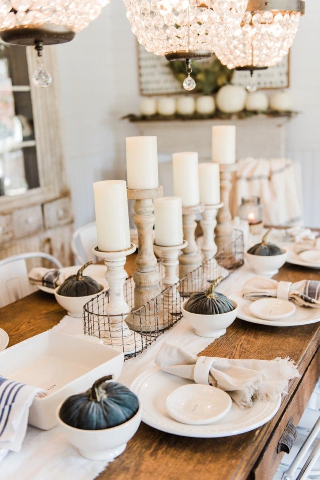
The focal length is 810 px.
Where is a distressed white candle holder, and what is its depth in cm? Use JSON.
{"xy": [145, 245], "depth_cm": 190.3}
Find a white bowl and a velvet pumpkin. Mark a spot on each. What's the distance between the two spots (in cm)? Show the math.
White bowl: pixel (101, 438), depth ~ 136.9 cm
Velvet pumpkin: pixel (100, 406), depth ~ 138.8 cm
Offset in the image plane ~ 5.0 cm
Depth offset = 138.8 - 136.9 = 1.9 cm
Straight-line distance = sqrt(offset in the image plane**2 + depth offset**2) = sqrt(5.0**2 + 1.9**2) = 5.3 cm
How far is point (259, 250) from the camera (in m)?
2.284
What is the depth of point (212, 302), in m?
1.826
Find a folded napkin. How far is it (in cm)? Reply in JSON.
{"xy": [231, 373], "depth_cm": 159.9}
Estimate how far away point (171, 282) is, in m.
2.023
